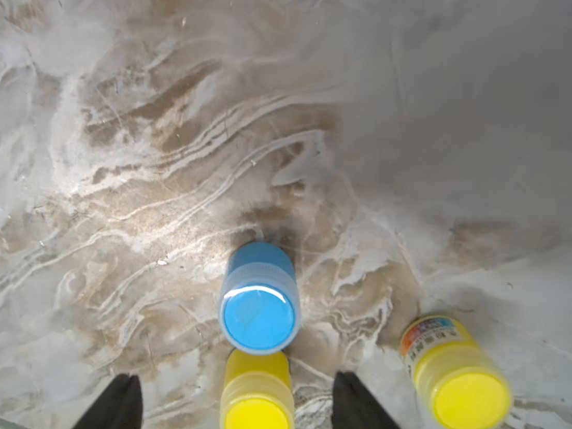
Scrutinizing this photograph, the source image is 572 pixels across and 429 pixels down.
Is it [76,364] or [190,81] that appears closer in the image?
[190,81]

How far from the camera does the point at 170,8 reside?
0.437 ft

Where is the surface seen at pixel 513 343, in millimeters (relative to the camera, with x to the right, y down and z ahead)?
(110, 58, 194)

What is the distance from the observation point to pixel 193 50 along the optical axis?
0.456ft

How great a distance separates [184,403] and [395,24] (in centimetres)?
20.5

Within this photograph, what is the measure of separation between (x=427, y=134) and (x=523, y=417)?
0.504 feet

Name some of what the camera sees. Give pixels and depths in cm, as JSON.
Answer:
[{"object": "blue can", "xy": [258, 314], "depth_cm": 14.2}]

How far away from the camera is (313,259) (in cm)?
17.3

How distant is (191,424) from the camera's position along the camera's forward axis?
0.658ft

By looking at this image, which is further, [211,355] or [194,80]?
[211,355]

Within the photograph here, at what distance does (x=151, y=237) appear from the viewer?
164 millimetres

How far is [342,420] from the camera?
0.094 m

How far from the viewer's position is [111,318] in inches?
6.94

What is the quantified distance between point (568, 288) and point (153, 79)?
0.690 feet

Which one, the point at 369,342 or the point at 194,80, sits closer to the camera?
the point at 194,80

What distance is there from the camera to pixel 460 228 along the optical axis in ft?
0.565

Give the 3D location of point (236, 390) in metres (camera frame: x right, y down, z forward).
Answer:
(-0.023, 0.073, 0.160)

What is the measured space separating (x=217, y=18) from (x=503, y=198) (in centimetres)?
14.4
